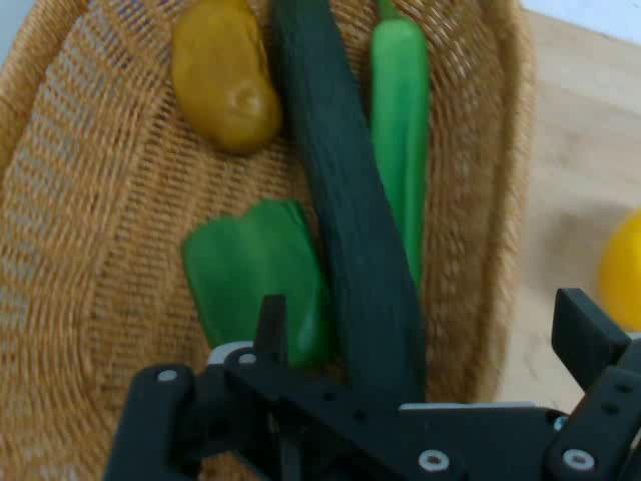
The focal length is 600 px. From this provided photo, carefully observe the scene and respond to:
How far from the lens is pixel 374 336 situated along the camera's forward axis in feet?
0.812

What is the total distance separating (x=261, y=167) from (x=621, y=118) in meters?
0.218

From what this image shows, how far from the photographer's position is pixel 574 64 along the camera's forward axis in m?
0.380

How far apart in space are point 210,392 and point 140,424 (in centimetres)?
2.3

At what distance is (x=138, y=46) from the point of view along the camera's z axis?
1.206 ft

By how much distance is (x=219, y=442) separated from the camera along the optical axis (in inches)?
5.29

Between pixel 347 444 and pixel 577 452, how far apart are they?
37 mm

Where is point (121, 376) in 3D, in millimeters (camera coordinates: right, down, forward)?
(-107, 74, 329)

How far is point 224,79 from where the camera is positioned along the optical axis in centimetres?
32.8

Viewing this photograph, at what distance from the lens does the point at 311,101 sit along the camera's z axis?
0.965 feet

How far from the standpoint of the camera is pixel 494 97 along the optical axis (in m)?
0.316

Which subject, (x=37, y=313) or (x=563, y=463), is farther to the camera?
(x=37, y=313)

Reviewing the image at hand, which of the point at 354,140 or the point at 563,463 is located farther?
the point at 354,140

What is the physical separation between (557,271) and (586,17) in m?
0.166

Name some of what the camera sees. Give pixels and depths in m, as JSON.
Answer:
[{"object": "green bell pepper", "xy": [255, 276], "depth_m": 0.280}, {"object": "long green pepper", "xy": [401, 131], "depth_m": 0.316}, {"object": "potato", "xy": [222, 75], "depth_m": 0.329}]

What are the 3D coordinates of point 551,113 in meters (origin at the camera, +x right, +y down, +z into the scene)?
(0.140, -0.077, 0.373)

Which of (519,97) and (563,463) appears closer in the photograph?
(563,463)

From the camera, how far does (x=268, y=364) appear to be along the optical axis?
134mm
